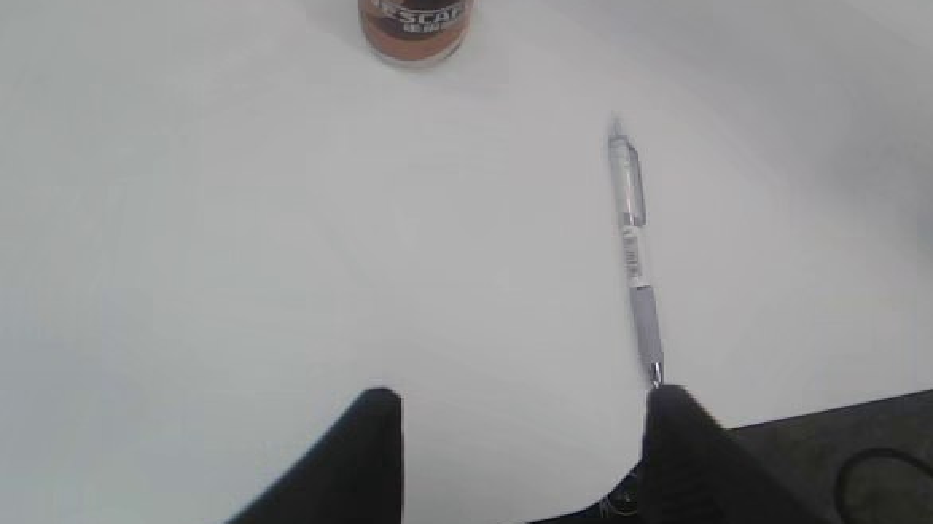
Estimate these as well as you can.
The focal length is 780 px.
### How far past the fingertips, in the pointing direction, is the pen in centimeters? Digits only.
29.5

